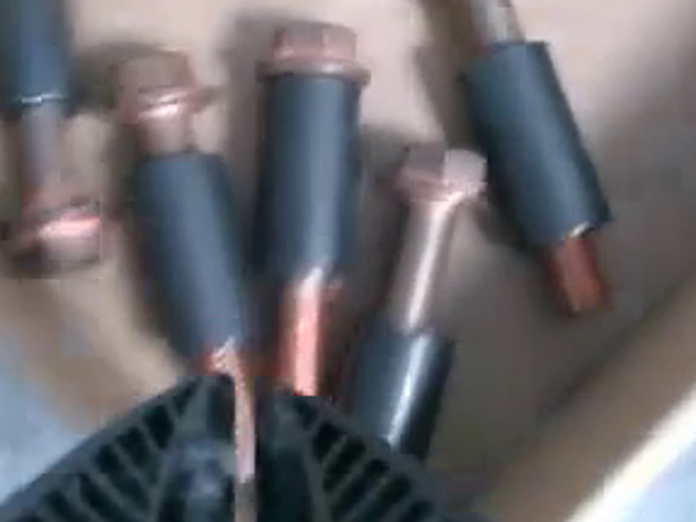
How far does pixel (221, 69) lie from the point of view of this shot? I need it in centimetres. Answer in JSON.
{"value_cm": 20}
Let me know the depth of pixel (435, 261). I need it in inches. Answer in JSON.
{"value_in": 8}
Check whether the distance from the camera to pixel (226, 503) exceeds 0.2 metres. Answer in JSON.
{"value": false}
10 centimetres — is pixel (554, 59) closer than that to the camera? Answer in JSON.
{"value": false}
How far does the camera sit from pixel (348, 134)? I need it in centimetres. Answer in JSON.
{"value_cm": 19}
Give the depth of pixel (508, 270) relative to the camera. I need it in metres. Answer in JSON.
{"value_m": 0.20}
